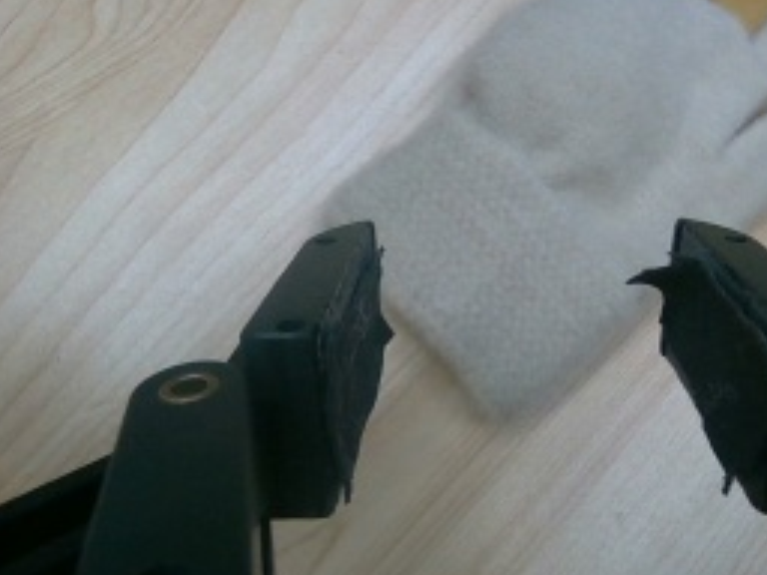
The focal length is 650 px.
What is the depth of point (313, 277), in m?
0.092
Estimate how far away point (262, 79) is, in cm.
19.0
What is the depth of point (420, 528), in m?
0.160
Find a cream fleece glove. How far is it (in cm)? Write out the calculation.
Location: (600, 136)
Edges: (517, 10), (698, 217)
Size in the image = sqrt((698 - 517)^2 + (217 - 10)^2) = 275 px
True size: about 7.6 cm
Distance = focal length * true size / size in the image = 650 * 7.6 / 275 = 18.0 cm
